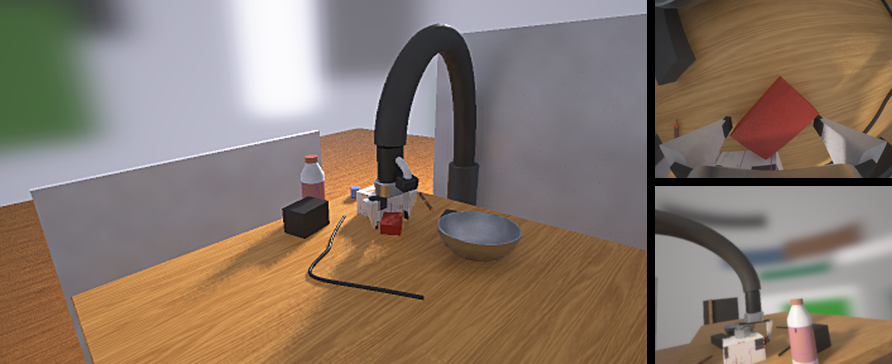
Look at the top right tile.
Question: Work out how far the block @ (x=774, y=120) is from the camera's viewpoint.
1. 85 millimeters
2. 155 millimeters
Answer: 1. 85 millimeters

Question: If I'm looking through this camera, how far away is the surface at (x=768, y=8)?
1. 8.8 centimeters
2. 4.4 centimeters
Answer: 1. 8.8 centimeters

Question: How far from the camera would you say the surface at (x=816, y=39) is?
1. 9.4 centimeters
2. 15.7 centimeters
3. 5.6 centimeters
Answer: 1. 9.4 centimeters

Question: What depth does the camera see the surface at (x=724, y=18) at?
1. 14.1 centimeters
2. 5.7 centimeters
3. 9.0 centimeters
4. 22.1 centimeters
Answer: 3. 9.0 centimeters

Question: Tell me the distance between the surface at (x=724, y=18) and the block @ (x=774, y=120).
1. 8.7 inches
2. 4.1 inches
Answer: 2. 4.1 inches

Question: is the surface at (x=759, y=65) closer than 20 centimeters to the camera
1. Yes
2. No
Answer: 1. Yes

